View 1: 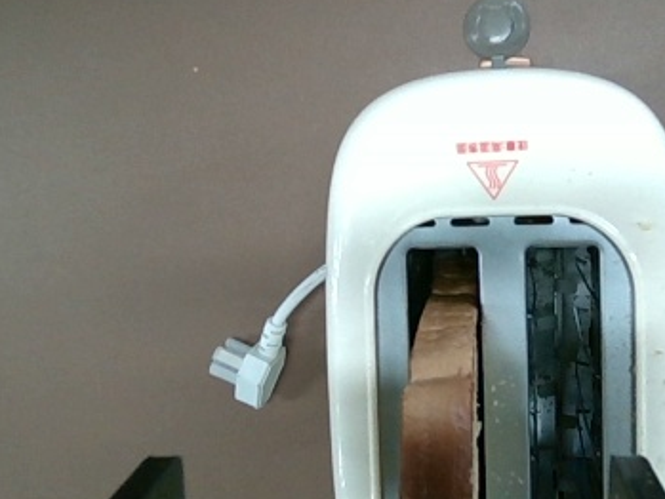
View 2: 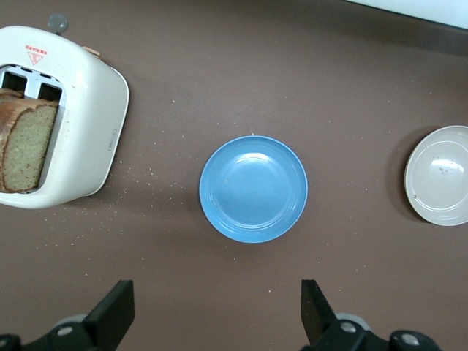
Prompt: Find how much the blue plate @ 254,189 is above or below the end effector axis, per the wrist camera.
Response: Target offset 1.0 centimeters up.

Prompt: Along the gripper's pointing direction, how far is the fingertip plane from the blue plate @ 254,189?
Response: Roughly 37.4 centimeters.

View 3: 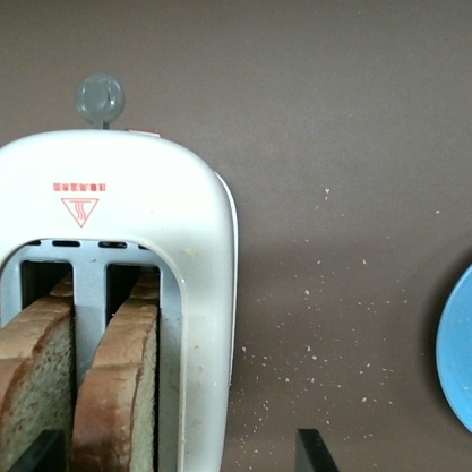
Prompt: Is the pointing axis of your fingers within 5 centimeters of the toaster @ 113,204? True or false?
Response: false

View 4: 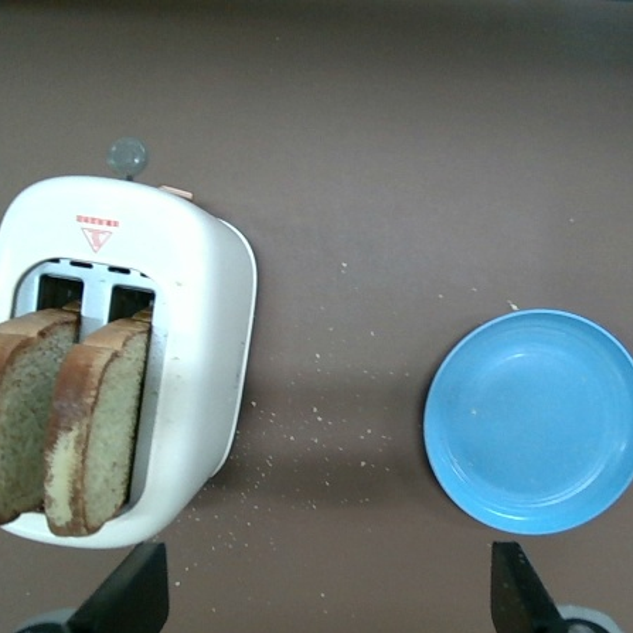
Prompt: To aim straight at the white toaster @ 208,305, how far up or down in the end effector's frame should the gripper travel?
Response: You need 7.2 centimeters up.

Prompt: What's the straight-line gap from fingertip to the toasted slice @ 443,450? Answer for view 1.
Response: The gap is 2.6 centimeters.

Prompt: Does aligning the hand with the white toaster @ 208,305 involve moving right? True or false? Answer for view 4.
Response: false

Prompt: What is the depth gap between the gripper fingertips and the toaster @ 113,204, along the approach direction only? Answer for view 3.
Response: I'd say 3.9 centimeters.

